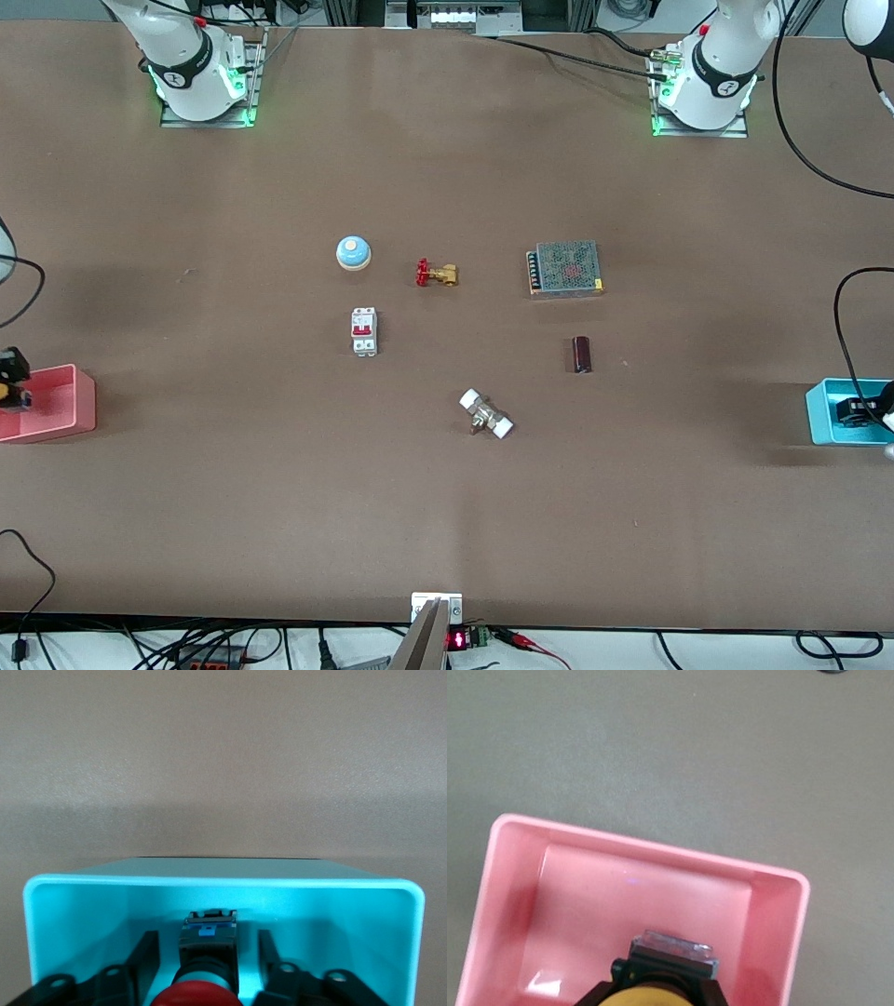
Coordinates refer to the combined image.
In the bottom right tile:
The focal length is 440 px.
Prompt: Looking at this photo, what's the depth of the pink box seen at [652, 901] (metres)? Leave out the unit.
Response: 0.260

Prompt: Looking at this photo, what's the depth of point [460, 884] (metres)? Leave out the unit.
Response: 0.257

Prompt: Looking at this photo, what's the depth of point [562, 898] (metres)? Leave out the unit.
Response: 0.257

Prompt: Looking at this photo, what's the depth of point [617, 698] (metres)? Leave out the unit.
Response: 0.265

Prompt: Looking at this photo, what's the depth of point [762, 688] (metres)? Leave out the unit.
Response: 0.270

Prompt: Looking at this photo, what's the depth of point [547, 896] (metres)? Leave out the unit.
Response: 0.257

